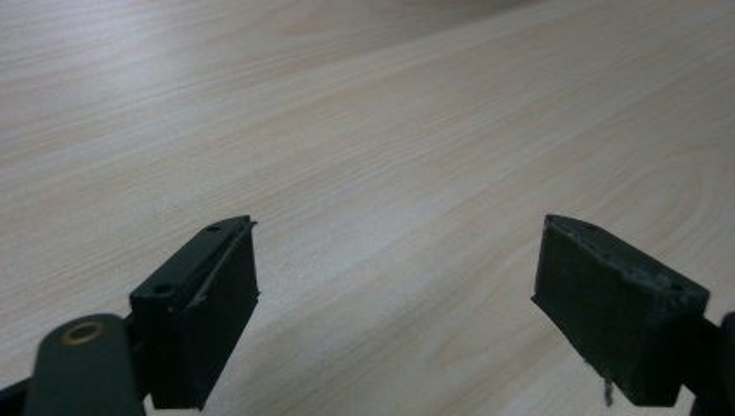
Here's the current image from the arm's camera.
Which has the larger depth value, the surface at 647,340 or the surface at 555,397? -> surface at 555,397
Guess how far the surface at 172,349 is from the lens. In centimeters, please. A rough figure will do. Number only. -> 6
What depth would a depth sensor at the camera report for the surface at 586,134, in centimeters? A rough figure will do. Number only. -> 20
Find the distance between the surface at 56,71 and the camera. In centimeters, please. A rough figure will do. Number only. -> 17
What's the straight distance from the surface at 28,219 over to the surface at 586,134, in centimeters? A rough figure will do. Number only. -> 25
